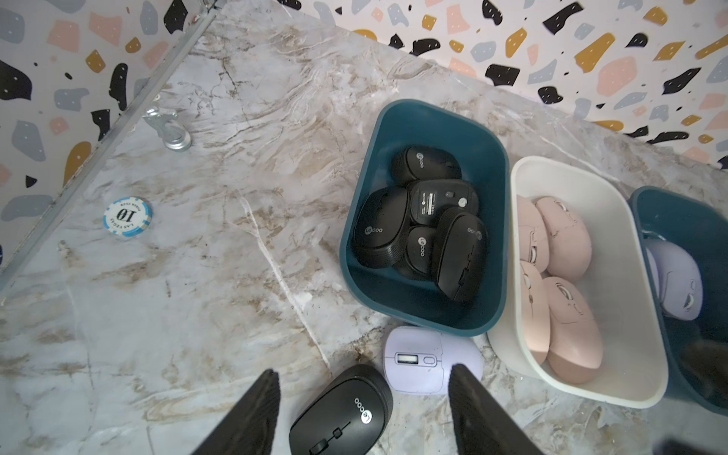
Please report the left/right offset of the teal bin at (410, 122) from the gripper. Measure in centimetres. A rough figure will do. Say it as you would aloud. seven centimetres right
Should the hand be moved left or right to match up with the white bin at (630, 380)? right
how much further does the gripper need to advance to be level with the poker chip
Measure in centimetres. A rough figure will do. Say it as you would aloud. eighteen centimetres
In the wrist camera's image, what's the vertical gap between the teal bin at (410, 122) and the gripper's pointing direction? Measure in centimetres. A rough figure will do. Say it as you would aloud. six centimetres up
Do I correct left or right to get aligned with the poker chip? left
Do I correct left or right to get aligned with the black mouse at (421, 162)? right
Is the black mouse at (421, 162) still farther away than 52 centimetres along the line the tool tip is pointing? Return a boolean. false
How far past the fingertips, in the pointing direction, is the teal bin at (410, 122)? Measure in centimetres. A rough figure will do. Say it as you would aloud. twenty-nine centimetres
